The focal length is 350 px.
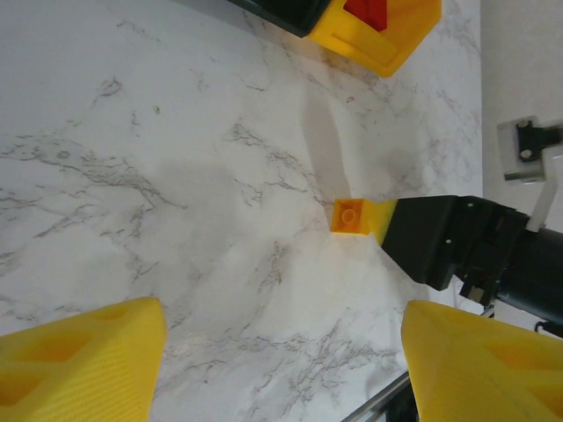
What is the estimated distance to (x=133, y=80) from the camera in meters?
0.192

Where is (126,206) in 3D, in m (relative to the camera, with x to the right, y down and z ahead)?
(-0.085, -0.002, 0.190)

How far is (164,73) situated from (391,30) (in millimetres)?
226

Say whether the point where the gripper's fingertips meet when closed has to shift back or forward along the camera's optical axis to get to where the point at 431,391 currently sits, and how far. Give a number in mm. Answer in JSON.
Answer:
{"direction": "back", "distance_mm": 18}

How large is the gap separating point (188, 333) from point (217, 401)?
56mm

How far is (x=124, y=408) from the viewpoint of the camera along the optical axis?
0.074 metres

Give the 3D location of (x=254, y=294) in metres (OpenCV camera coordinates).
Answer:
(-0.019, 0.062, 0.253)

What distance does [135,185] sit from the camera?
19.3 centimetres

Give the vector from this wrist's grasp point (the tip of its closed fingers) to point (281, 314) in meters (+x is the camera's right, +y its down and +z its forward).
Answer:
(0.000, 0.053, 0.176)

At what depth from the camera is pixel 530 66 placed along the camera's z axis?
1.995 ft

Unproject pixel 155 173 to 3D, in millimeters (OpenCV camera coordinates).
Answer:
(-73, -21, 201)

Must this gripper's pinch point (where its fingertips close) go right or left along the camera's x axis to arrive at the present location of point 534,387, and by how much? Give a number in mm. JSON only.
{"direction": "right", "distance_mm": 41}

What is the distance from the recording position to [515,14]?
62.1cm

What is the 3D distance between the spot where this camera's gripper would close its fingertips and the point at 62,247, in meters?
0.131

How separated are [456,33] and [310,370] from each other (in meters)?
0.544

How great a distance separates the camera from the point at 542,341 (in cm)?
6.8

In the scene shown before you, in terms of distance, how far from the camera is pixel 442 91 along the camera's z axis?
496 millimetres

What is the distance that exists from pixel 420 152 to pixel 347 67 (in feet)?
0.569

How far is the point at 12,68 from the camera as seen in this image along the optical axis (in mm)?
155

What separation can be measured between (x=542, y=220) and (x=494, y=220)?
31 mm

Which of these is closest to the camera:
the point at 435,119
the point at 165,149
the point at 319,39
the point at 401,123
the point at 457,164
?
the point at 165,149

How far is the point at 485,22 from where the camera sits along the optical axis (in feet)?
2.145

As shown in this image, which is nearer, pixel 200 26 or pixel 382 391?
pixel 200 26

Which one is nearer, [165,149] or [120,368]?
[120,368]

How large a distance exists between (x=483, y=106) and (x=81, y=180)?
2.358ft

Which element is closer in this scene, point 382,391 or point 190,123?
point 190,123

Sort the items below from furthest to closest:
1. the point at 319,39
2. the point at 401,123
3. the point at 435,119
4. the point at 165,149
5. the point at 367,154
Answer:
the point at 435,119 > the point at 401,123 > the point at 367,154 > the point at 319,39 > the point at 165,149
